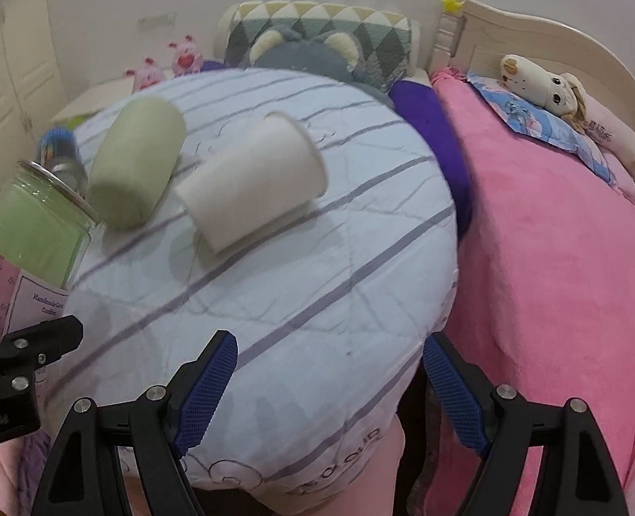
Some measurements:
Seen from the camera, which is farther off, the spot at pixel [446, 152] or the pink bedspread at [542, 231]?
The spot at pixel [446, 152]
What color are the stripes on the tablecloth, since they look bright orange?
Gray
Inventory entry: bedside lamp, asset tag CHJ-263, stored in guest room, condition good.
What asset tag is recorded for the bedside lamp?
The bedside lamp's asset tag is CHJ-263.
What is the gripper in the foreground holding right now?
Nothing, its jaws are empty.
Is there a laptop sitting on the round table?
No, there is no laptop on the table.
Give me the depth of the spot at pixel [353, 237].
Roughly 19.9 cm
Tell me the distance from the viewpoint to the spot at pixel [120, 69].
Roughly 103.4 cm
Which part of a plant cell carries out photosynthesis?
The chloroplast
